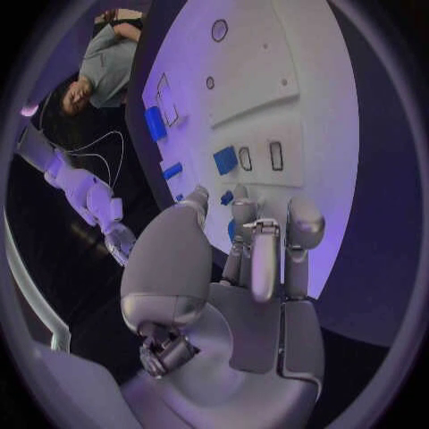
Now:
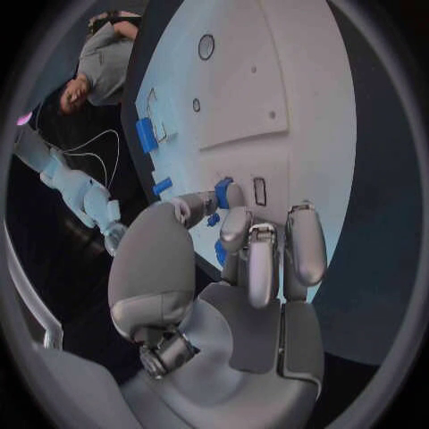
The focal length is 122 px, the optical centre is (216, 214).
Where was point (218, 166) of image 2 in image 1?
[233, 139]
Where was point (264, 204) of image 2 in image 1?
[280, 168]
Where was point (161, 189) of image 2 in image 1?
[169, 175]
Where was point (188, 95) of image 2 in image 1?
[201, 74]
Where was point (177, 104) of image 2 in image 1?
[189, 85]
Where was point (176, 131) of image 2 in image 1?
[187, 114]
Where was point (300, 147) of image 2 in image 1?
[311, 109]
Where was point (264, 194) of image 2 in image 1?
[280, 158]
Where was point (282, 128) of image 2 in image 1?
[294, 92]
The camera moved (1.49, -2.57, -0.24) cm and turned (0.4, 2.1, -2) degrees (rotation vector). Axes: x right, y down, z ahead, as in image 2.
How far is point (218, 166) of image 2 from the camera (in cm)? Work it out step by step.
Match in image 1: (233, 139)
Lens distortion: too large to triangulate
Depth ≈ 13.8 cm
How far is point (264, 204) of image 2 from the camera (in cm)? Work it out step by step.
Match in image 1: (280, 168)
Lens distortion: too large to triangulate
Depth ≈ 11.5 cm
